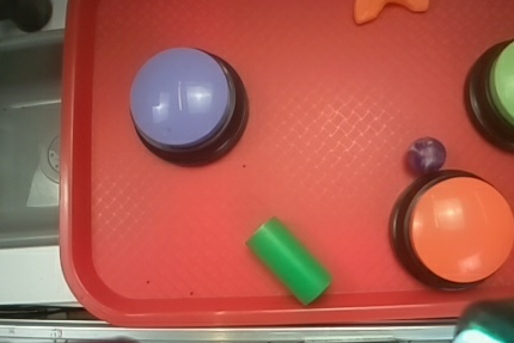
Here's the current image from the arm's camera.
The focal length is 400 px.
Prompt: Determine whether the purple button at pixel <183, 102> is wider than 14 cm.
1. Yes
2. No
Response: 2

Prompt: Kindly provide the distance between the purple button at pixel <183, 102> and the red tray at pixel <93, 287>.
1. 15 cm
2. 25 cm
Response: 1

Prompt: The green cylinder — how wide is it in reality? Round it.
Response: 3 cm

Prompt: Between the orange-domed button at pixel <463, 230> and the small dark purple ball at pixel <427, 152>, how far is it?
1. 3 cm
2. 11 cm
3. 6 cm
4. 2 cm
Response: 3

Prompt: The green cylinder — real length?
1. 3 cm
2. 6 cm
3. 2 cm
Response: 2

